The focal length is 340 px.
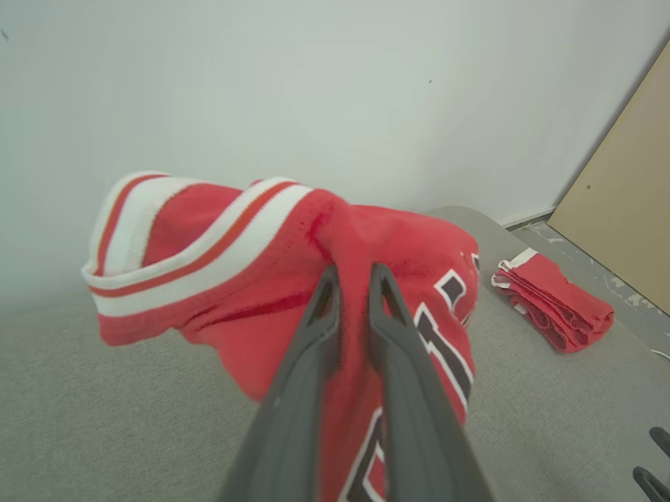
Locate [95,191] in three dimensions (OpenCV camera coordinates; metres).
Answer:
(-0.310, -0.077, 0.448)

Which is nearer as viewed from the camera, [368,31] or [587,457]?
[587,457]

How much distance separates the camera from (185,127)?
0.46 metres

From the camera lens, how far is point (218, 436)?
0.29 meters

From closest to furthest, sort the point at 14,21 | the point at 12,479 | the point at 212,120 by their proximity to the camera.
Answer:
the point at 12,479
the point at 14,21
the point at 212,120

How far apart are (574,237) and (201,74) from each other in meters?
1.32

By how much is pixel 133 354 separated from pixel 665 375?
0.69 m

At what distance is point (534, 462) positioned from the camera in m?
0.32

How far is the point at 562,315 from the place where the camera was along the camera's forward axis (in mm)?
431

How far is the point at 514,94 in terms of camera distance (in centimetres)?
75.9

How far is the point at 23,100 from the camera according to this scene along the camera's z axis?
359 millimetres

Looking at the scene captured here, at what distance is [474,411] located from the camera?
0.35 meters

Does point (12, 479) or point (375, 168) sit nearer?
point (12, 479)

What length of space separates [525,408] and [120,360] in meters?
0.44

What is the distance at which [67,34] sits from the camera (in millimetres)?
348

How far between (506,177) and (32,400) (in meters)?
1.06

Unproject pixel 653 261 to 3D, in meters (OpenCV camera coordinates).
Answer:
(1.026, 0.031, 1.013)

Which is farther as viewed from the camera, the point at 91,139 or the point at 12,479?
the point at 91,139

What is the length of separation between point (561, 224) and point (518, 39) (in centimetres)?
82.3

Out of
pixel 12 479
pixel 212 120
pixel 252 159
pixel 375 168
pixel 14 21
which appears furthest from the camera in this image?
pixel 375 168

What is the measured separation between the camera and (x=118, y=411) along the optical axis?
0.987 ft

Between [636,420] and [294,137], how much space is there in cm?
61.3

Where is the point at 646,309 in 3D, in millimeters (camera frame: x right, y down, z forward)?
(998, 185, 1003)
